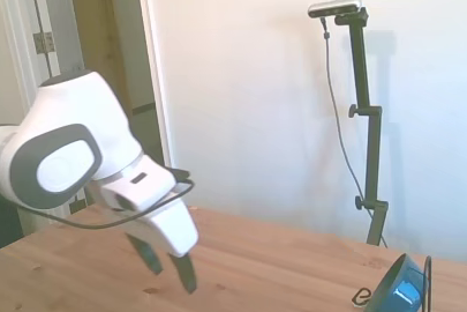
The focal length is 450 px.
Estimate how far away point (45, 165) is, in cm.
50.6
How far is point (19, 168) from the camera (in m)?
0.500
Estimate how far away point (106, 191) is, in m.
0.587
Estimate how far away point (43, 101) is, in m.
0.545
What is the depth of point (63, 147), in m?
0.517
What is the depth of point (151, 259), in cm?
73.2
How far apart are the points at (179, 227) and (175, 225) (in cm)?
0.6
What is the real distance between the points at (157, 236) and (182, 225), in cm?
4.0
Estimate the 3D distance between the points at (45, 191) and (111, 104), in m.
0.139
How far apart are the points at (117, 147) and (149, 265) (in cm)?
24.3
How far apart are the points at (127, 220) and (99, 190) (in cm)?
8.2
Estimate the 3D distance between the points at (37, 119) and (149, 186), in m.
0.157
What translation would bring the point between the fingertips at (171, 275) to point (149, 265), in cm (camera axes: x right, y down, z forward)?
-3.6, -1.0, 2.1
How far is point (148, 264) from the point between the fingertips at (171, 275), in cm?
4.4
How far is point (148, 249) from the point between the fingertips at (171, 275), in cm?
5.6
